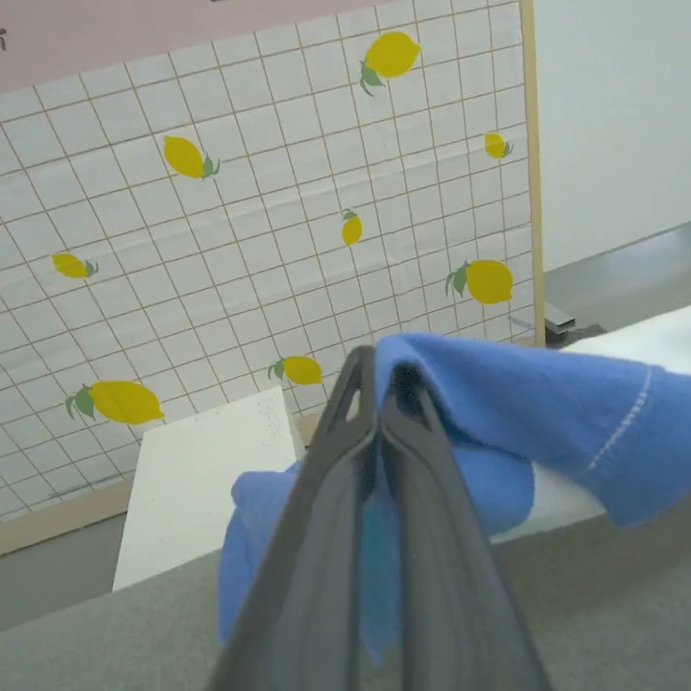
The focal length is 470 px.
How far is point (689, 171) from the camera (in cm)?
100.6
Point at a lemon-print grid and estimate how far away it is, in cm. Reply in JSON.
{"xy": [40, 156], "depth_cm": 51.9}
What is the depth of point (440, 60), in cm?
59.4
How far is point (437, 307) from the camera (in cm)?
74.9
